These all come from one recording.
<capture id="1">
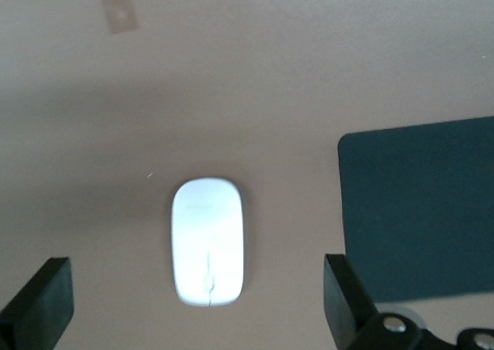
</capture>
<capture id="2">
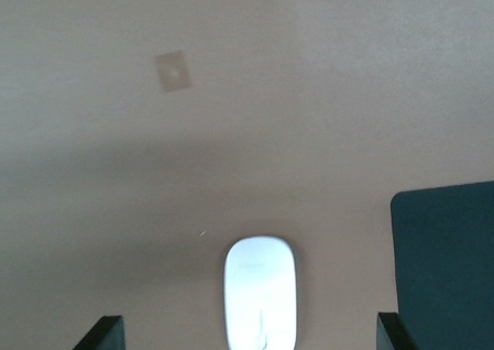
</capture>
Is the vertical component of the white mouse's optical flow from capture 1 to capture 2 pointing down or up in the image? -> Down.
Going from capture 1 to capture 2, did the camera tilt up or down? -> Up.
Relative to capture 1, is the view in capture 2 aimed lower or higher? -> Higher.
